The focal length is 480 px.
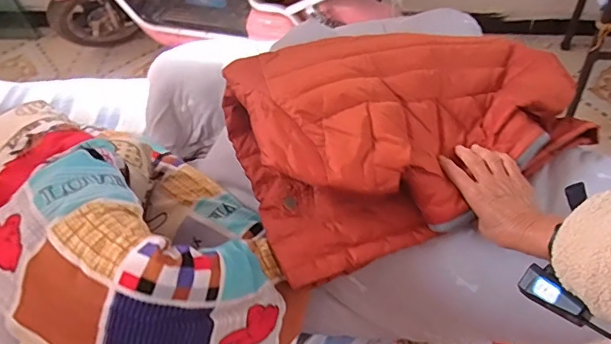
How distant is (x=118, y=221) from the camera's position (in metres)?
0.49

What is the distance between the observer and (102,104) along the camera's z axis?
119.2cm

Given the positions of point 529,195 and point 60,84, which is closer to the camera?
point 529,195

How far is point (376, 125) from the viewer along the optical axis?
54.5 centimetres

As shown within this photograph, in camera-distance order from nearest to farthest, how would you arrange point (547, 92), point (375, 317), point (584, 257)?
point (584, 257) < point (547, 92) < point (375, 317)

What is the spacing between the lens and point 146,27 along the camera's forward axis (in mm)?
1715

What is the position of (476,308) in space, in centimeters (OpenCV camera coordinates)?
(22.2, 17.7, 58.8)

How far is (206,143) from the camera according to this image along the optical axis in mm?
924

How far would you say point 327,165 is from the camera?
516 millimetres

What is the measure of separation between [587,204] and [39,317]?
1.725ft

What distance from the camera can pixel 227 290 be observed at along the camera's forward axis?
0.49 meters

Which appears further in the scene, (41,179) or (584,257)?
(41,179)

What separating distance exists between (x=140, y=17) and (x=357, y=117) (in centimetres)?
137.9

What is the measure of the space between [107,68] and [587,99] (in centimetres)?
177.4

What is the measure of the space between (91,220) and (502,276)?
443 millimetres

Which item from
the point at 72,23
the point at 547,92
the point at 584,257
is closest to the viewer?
the point at 584,257

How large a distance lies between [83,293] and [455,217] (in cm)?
37.4

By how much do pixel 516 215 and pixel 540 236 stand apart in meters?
0.03

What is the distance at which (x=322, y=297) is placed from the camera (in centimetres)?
67.7

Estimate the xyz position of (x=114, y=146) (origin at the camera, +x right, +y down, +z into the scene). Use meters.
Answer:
(-0.243, -0.033, 0.680)

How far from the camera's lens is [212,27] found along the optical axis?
1.63 meters

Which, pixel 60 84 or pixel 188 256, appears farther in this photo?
pixel 60 84

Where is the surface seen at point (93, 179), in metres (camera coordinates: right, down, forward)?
(-0.214, 0.008, 0.545)
